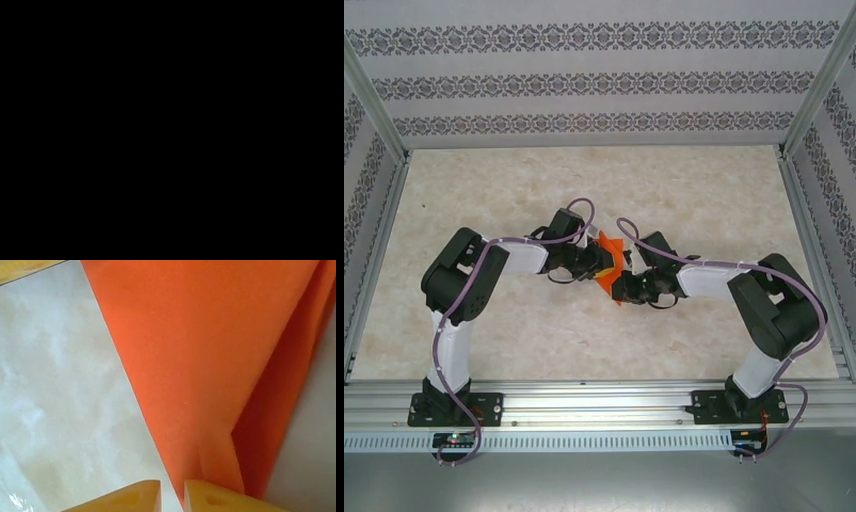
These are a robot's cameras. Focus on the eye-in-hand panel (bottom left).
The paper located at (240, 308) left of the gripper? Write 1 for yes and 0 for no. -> 0
